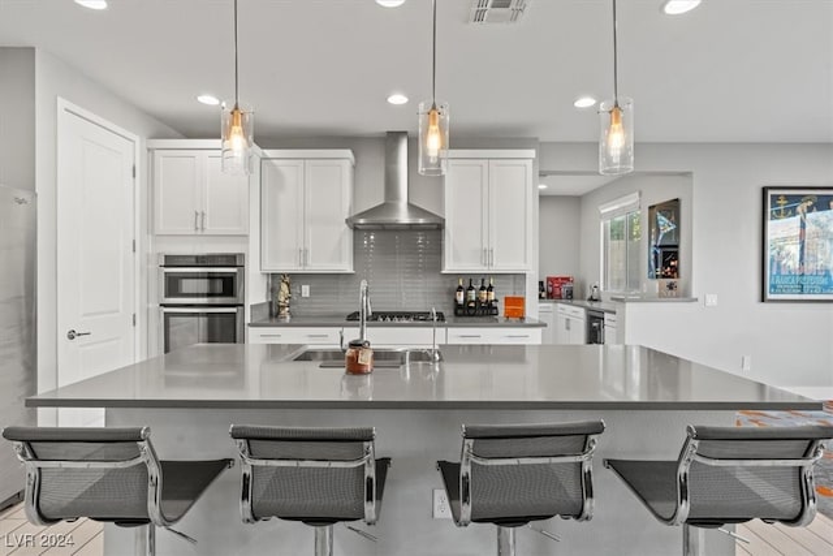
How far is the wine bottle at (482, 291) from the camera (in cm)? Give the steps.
Opposite edges: (482, 278), (483, 304)
Actual size ≈ 25.5 cm
Apparent size = sqrt((483 - 482)^2 + (304 - 278)^2) = 26 px
Focal length ≈ 510 px
Distance = focal length * actual size / apparent size = 510 * 25.5 / 26 = 500.2 cm
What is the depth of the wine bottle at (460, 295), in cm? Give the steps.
Opposite edges: (460, 277), (460, 309)
Actual size ≈ 29.9 cm
Apparent size = 309 - 277 = 32 px
Distance = focal length * actual size / apparent size = 510 * 29.9 / 32 = 476.5 cm
